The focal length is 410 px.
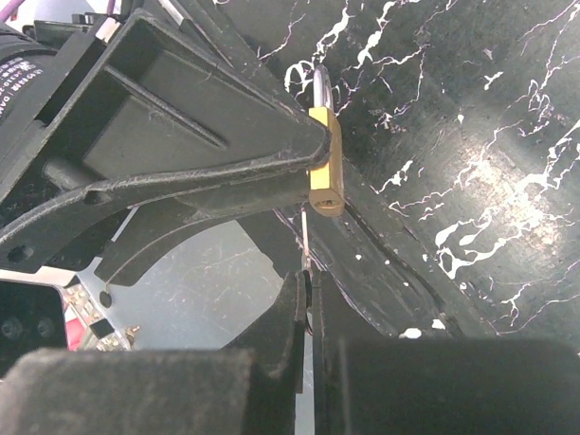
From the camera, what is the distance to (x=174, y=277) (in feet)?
1.90

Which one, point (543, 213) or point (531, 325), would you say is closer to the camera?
point (543, 213)

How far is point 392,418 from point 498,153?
31.5 cm

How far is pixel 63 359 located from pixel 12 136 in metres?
0.14

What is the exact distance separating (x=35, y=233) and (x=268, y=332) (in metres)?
0.10

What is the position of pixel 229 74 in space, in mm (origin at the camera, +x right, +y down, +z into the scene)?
(-20, -49, 143)

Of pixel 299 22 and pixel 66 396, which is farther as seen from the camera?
pixel 299 22

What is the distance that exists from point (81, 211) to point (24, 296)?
0.07 metres

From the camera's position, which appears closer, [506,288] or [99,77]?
[99,77]

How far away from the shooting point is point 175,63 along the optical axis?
0.503ft

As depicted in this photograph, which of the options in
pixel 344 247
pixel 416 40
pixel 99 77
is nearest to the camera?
pixel 99 77

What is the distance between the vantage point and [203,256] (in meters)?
0.53

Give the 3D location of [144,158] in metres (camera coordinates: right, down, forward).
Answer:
(-0.051, -0.021, 0.149)

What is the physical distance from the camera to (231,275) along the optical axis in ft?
1.67

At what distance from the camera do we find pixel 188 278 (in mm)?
563

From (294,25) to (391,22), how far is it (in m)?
0.09

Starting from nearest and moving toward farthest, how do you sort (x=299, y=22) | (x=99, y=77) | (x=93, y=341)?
(x=99, y=77), (x=299, y=22), (x=93, y=341)

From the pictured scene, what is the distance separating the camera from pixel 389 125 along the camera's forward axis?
348 mm

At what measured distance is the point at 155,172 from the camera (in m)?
0.14

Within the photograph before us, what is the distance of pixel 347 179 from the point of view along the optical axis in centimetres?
38.8

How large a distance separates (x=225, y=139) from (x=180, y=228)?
0.06 meters

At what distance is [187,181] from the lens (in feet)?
0.46

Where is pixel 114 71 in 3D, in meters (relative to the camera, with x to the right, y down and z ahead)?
(-0.059, -0.049, 0.143)
